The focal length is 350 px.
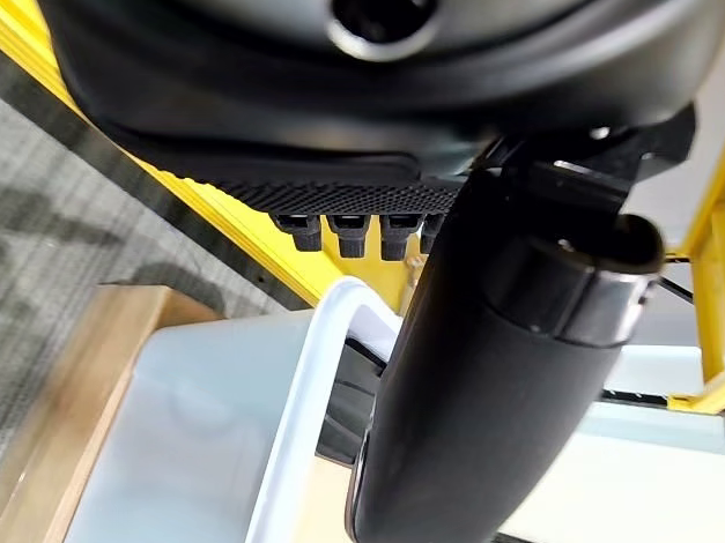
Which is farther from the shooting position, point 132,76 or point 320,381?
point 320,381

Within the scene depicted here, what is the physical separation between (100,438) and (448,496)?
48.8 centimetres

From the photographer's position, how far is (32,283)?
521 mm

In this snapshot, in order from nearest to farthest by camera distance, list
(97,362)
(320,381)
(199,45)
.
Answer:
(199,45), (320,381), (97,362)

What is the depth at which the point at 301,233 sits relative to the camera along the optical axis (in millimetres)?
164

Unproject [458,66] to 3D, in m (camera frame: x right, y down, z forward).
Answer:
(0.012, -0.025, 0.043)

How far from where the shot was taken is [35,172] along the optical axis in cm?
53.1

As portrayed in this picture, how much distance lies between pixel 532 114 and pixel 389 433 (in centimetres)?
7.3

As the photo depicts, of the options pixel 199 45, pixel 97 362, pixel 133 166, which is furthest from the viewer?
pixel 133 166

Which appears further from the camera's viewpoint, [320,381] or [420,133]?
[320,381]

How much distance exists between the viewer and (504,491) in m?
0.08

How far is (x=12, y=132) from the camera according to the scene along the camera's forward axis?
51.0cm

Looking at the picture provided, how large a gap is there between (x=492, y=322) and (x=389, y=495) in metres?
0.06

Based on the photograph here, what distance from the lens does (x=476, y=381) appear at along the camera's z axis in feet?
0.21

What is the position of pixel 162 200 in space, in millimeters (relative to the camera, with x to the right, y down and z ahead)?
(-376, -133, 683)

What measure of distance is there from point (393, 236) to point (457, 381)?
10.0 cm

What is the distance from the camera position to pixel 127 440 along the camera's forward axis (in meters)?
0.39

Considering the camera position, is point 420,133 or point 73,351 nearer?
point 420,133

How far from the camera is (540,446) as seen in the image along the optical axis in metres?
0.07

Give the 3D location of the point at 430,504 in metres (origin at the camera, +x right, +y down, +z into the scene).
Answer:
(0.017, 0.057, 0.082)

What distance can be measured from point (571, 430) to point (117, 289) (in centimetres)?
63.3

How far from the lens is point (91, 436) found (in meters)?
0.42
